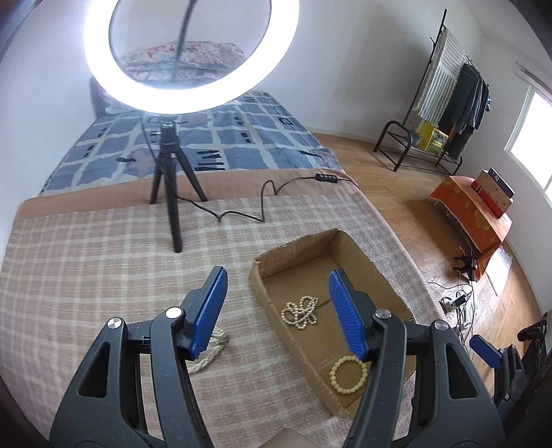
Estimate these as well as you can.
What's the depth to pixel x=297, y=365? Use cm. Digits only.
22.9
please estimate depth for pixel x=305, y=298
Use cm. Digits only.
30.4
Estimate the camera's range to pixel x=250, y=343. Use cm. Digits only.
24.8
Check whether the distance from the camera to pixel x=317, y=80 exceeds 57 cm.
yes
I'd like to know the distance between pixel x=317, y=80 and pixel x=305, y=298. Use cm. Digits only.
163.6
